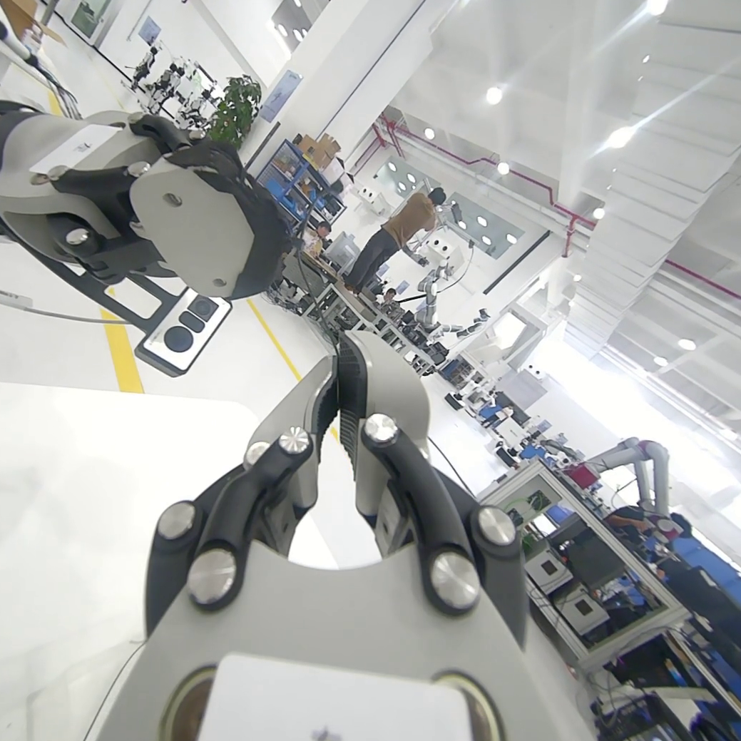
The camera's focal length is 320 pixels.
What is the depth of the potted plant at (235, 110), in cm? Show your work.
Real size ≈ 54.6 cm
Endpoints: (219, 103), (254, 118)
Apparent size = sqrt((254 - 219)^2 + (118 - 103)^2) = 38 px
Distance = focal length * real size / apparent size = 320 * 54.6 / 38 = 459.8 cm
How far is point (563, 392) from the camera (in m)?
5.932
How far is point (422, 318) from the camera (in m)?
4.094
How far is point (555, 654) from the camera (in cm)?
232.6
